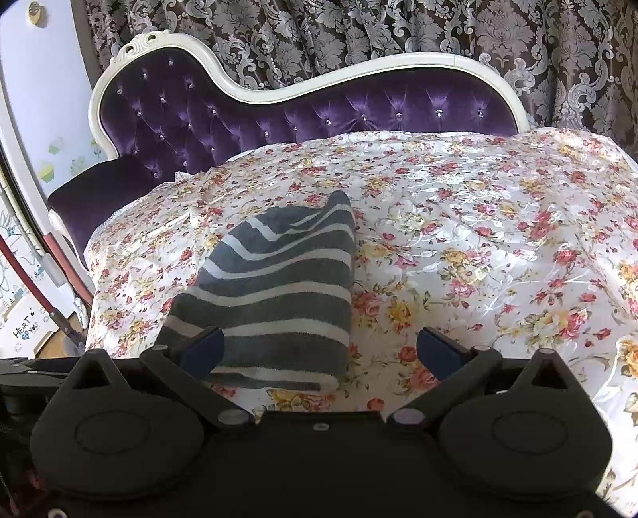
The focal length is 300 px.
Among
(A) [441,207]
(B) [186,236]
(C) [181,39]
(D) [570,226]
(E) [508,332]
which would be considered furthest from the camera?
(C) [181,39]

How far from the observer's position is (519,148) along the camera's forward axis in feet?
1.500

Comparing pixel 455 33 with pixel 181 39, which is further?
pixel 181 39

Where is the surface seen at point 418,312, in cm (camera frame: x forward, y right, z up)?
(23.9, 8.1, -4.2)

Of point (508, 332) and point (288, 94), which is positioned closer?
point (508, 332)

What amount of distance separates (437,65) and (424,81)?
0.187 ft

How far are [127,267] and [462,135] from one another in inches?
27.74

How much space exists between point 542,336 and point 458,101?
584 mm

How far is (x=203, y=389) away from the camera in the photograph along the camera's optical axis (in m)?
0.066

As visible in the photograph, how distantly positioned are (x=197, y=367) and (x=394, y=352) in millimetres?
159

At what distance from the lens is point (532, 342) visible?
0.156 meters

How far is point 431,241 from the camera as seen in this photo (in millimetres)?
307

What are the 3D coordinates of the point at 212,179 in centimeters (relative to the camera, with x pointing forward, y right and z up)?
(62.3, -24.8, 18.6)

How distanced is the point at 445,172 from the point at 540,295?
285 millimetres

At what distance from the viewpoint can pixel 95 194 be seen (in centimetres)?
66.2

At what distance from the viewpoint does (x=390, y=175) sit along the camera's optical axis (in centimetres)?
45.4

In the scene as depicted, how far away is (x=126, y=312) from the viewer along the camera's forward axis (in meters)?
0.366

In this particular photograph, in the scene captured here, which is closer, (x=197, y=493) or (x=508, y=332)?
(x=197, y=493)

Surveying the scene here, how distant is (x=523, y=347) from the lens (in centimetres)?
15.8

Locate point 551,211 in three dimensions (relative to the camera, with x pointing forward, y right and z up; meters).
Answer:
(0.269, 0.267, 0.059)

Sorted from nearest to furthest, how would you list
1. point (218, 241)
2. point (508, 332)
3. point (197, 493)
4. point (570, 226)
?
point (197, 493) < point (508, 332) < point (570, 226) < point (218, 241)

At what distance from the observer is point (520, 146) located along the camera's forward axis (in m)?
0.463

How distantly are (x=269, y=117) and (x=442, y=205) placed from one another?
582mm
